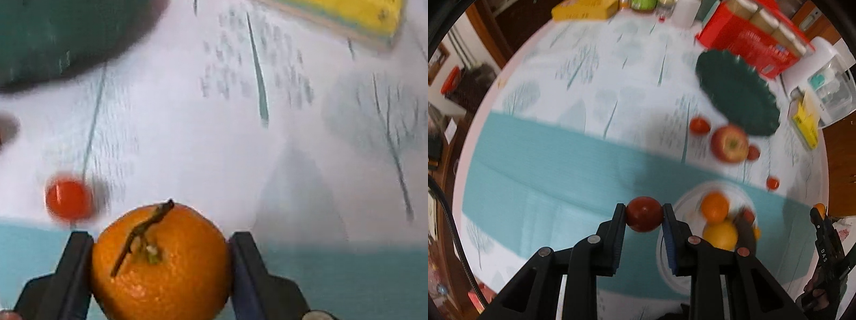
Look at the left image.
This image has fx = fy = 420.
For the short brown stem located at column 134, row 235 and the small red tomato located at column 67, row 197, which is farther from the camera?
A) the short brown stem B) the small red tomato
B

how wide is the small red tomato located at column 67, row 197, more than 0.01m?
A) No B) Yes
B

